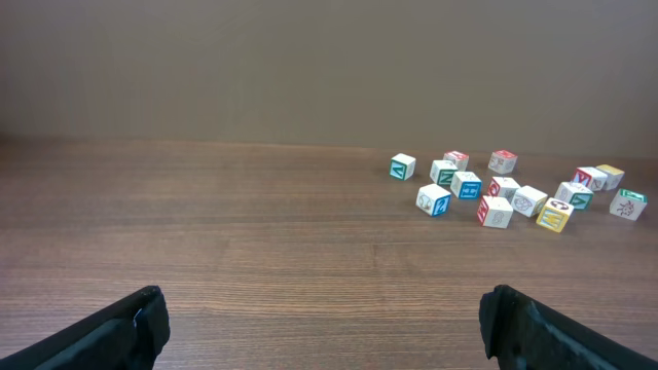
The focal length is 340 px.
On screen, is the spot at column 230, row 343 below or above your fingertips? below
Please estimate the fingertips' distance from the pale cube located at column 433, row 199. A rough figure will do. 37 centimetres
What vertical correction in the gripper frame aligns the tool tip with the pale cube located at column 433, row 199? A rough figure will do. 14 centimetres down
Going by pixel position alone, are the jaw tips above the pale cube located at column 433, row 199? no
